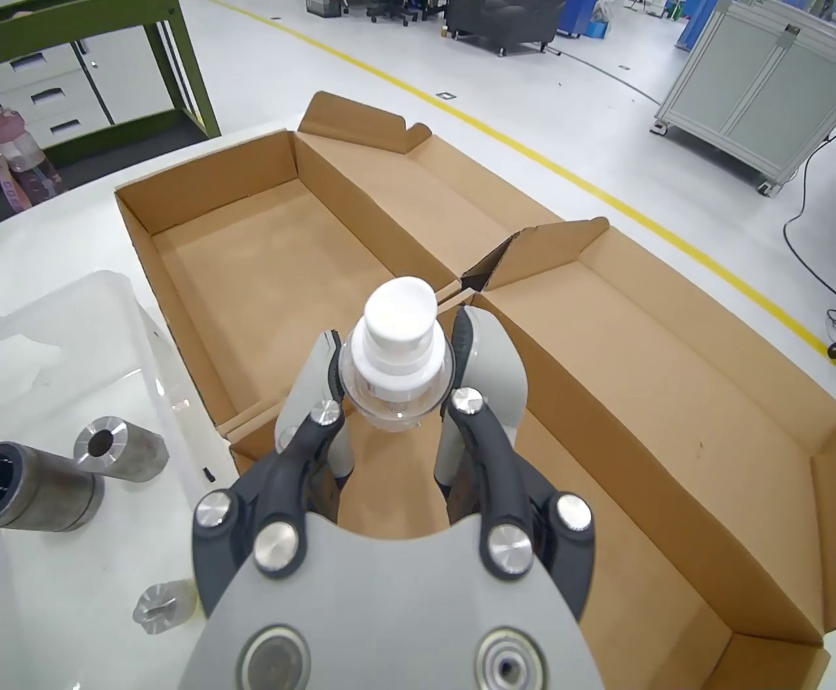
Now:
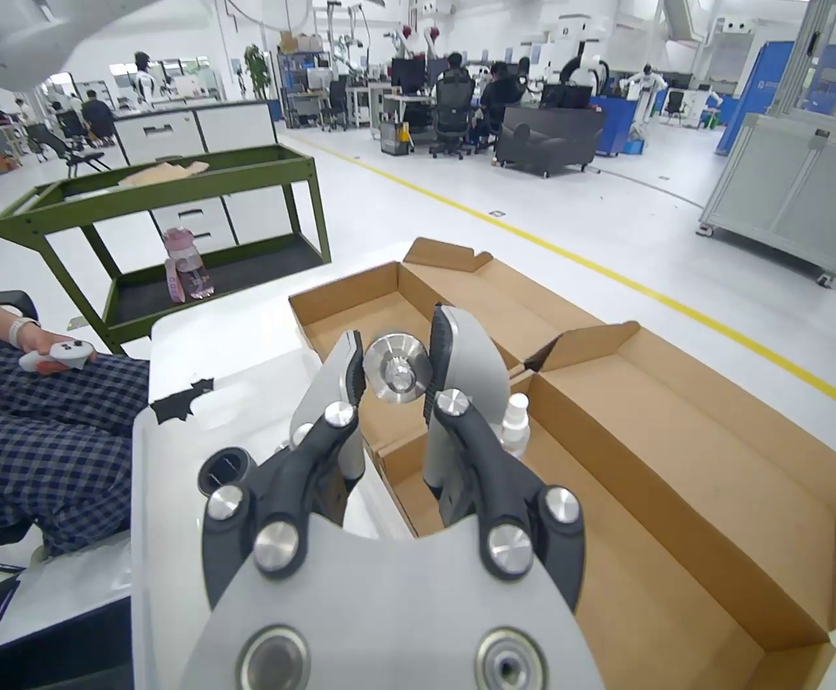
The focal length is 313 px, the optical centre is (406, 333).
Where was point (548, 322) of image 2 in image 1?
[497, 220]
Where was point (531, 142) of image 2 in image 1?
[486, 9]
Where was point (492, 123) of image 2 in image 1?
out of view
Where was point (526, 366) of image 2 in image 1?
[464, 283]
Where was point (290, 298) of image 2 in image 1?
[119, 189]
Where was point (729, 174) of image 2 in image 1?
[693, 66]
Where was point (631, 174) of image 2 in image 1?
[591, 60]
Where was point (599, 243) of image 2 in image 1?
[554, 137]
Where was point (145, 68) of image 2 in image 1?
out of view
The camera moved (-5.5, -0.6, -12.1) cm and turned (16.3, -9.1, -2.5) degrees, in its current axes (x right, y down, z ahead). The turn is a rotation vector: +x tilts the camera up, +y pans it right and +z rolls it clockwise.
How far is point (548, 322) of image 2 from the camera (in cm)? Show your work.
Same point in image 1: (497, 220)
Lens distortion: small
Without the rotation = (497, 220) rotated by (-16.3, 9.1, 2.5) degrees = (550, 315)
Parallax in y = 315 - 322 = -7 px, too small to triangulate
Estimated depth ≈ 56.3 cm
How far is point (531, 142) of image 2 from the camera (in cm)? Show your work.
Same point in image 1: (486, 9)
Lens distortion: too large to triangulate
Estimated depth ≈ 332.4 cm
